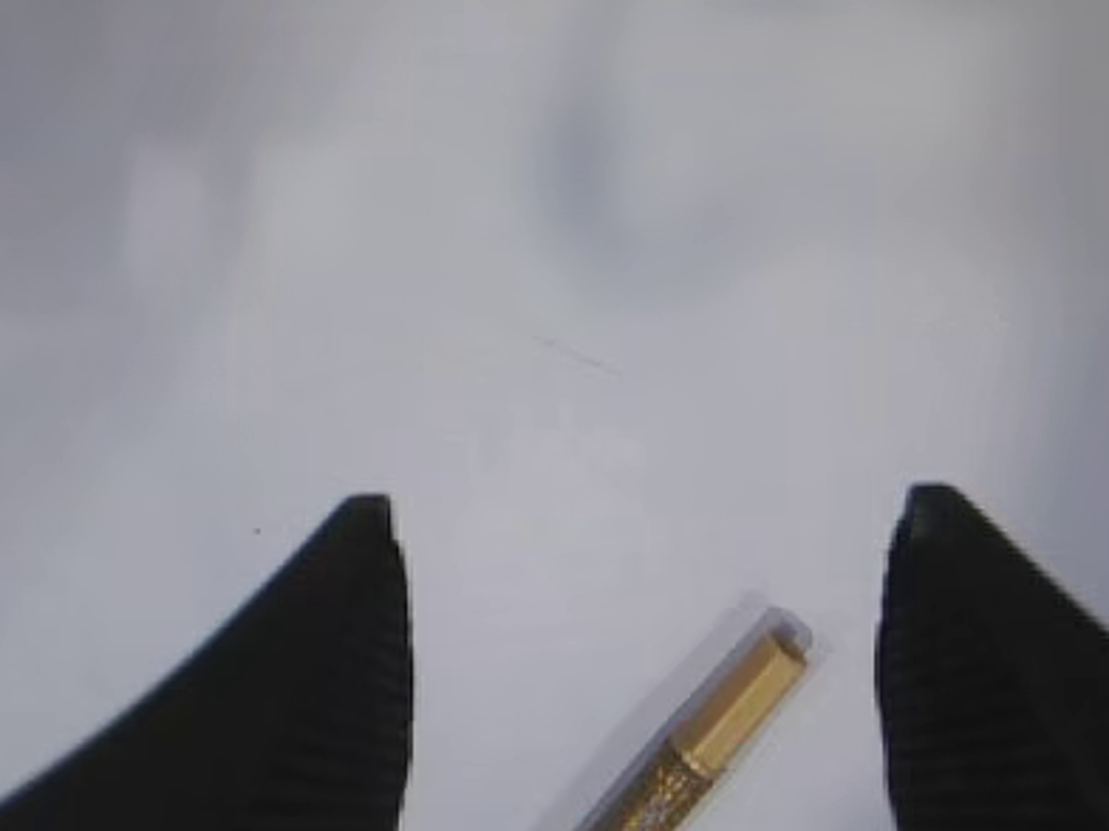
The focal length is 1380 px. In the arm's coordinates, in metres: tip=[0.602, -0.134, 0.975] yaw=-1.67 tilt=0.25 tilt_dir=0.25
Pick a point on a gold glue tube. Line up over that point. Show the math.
Gold glue tube: at (649, 812)
Where the gripper would land: (696, 194)
Gap right in the image ≈ -0.010 m
Gap up in the image ≈ -0.134 m
Image right, in the arm's axes = (cos(yaw), sin(yaw)) = (cos(-1.67), sin(-1.67)) = (-0.099, -0.995)
Image up, in the arm's axes = (-sin(yaw), cos(yaw)) = (0.995, -0.099)
Move = gap right × image right + gap up × image up = -0.010 × (-0.099, -0.995) + (-0.134) × (0.995, -0.099) = (-0.132, 0.023) m
New position = tip + move = (0.602, -0.134) + (-0.132, 0.023) = (0.470, -0.111) m
Length of the move = √((-0.132)² + 0.023²) = 0.134 m
Lined up already (within 0.02 m)? 0.134 ≥ 0.02, so no
